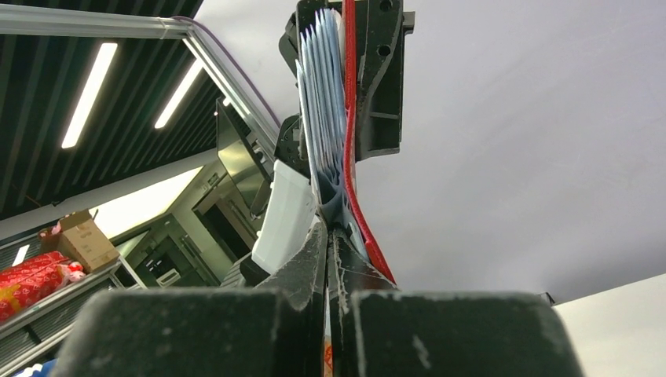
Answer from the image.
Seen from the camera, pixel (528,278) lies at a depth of 0.650 m.
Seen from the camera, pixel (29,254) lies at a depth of 3.045 m.
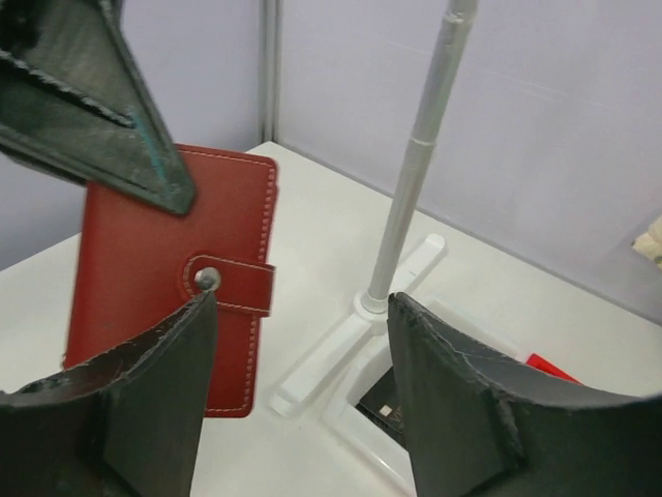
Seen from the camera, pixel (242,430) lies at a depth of 0.442 m.
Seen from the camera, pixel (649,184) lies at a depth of 0.579 m.
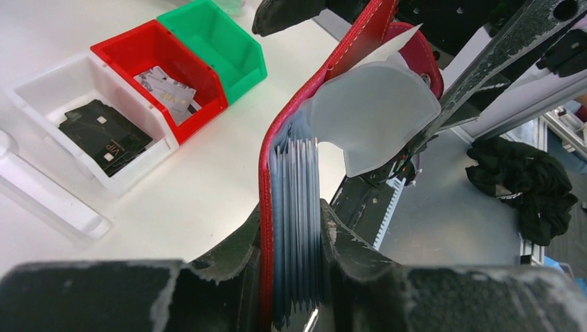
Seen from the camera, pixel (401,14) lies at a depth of 0.185 m.
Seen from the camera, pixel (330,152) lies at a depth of 0.634 m.
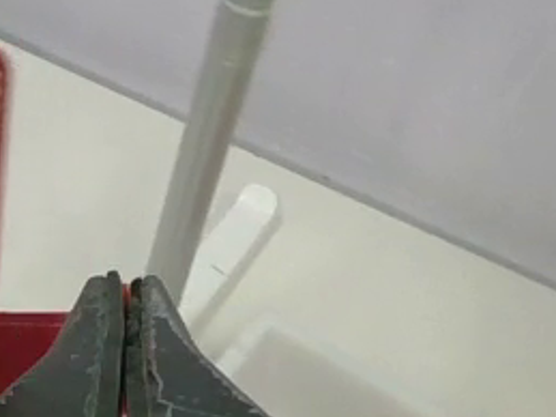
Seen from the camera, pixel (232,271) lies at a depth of 0.624 m.
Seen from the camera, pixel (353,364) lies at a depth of 0.512 m.
